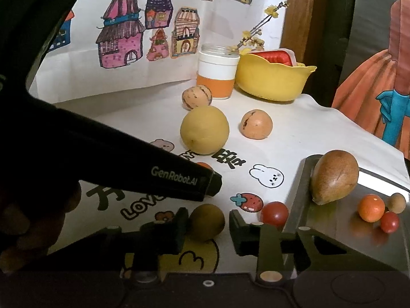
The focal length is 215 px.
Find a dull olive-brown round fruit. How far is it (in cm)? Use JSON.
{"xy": [206, 222], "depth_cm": 14.8}
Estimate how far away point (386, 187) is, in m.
0.223
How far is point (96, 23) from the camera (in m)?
0.222
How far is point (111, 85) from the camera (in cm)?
29.1
